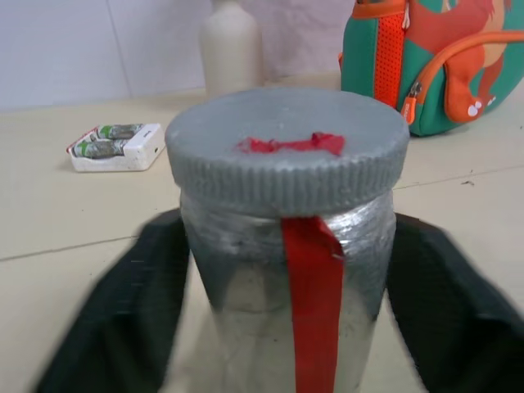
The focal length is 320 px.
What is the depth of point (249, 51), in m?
0.39
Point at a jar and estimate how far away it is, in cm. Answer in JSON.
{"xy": [299, 340], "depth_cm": 6.7}
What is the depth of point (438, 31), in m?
0.27
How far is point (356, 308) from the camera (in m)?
0.07
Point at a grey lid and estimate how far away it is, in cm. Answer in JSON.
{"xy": [328, 173], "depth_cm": 5.4}
